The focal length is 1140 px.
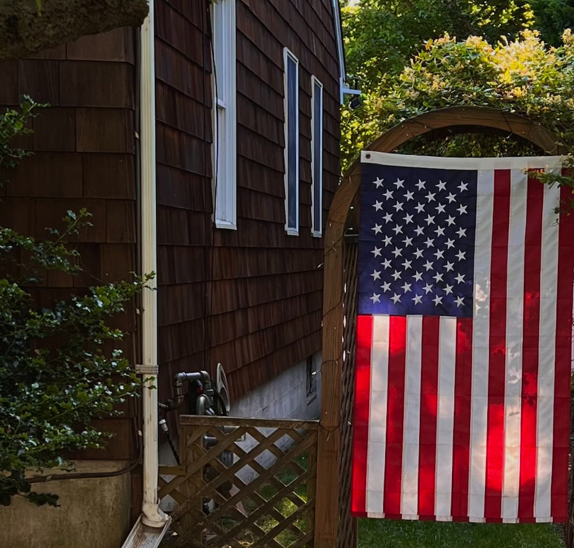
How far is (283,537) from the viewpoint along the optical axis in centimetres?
679

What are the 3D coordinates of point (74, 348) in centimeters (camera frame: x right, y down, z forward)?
(-104, 36, 558)

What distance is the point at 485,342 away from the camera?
19.0ft

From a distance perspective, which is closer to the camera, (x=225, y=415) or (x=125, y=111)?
(x=125, y=111)

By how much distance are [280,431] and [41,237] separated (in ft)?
5.20

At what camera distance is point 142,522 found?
224 inches

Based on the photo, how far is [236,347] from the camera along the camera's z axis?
841 centimetres

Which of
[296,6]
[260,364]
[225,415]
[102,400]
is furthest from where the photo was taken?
[296,6]

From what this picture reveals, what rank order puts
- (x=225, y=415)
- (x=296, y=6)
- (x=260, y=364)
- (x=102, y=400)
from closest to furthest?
(x=102, y=400) < (x=225, y=415) < (x=260, y=364) < (x=296, y=6)

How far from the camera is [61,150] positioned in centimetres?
577

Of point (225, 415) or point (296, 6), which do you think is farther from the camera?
point (296, 6)

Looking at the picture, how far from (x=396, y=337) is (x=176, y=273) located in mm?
1500

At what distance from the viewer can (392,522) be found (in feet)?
28.6

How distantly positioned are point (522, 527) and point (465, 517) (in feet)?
8.88

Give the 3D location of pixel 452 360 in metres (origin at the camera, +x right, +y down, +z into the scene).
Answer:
(0.84, 0.44, 5.80)

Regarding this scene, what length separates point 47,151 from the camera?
5.77m

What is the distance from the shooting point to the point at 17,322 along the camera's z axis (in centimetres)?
553

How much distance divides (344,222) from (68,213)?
1.40 meters

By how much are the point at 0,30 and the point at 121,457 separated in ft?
10.6

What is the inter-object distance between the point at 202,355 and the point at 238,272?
4.25 feet

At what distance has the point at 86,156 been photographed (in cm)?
578

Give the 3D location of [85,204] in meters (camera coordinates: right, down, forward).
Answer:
(-1.02, -0.35, 5.79)

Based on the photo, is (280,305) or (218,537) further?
(280,305)
